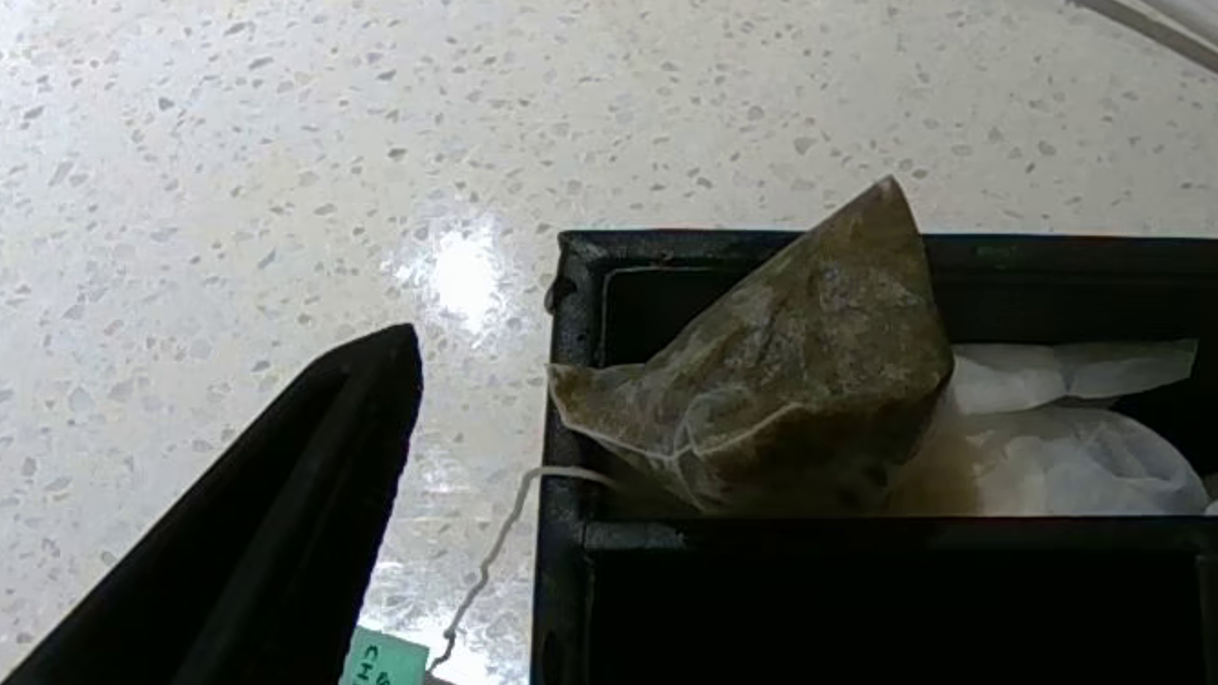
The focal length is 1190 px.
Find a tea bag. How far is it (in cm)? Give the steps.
Pixel: (766, 419)
Endpoints: (640, 477), (936, 311)
Size in the image = √((936 − 640)² + (477 − 311)²) = 339 px
Physical size ≈ 3.9 cm
Depth = focal length × physical size ÷ size in the image = 1190 × 3.9 ÷ 339 = 13.7 cm
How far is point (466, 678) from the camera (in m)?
0.21
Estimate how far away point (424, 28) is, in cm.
29.1
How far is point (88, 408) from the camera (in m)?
0.24
